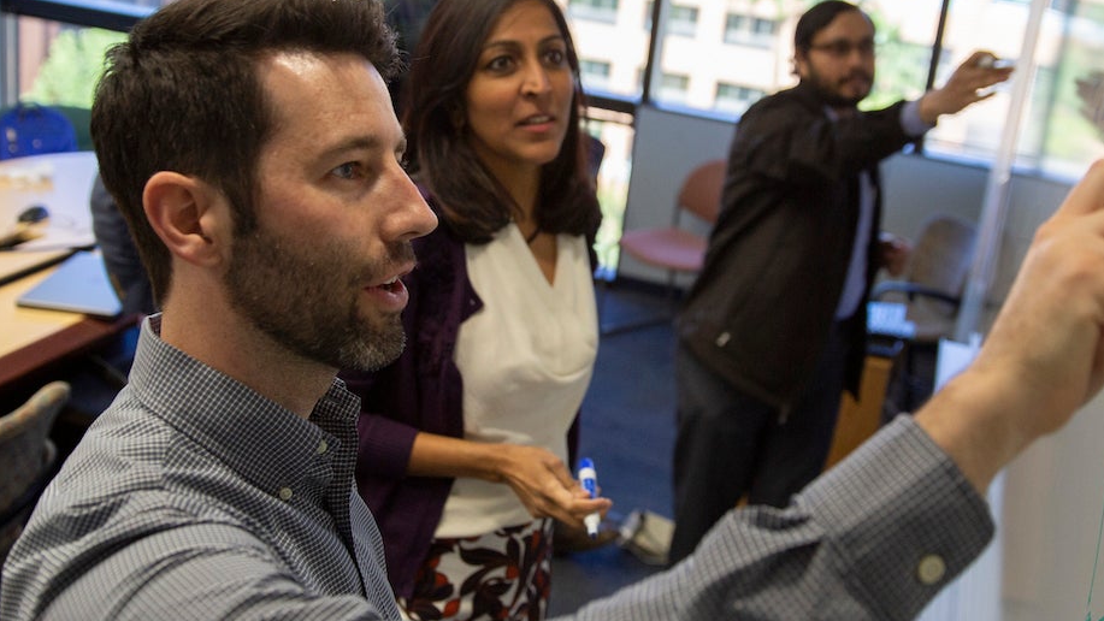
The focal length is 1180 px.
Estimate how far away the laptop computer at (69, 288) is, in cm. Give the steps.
Edge pixels: (18, 298), (121, 312)
Real span ≈ 28.2 cm
Span in pixels = √((121 − 18)² + (312 − 298)²) = 104 px
Depth = focal length × real span ÷ span in pixels = 1180 × 28.2 ÷ 104 = 320.0 cm
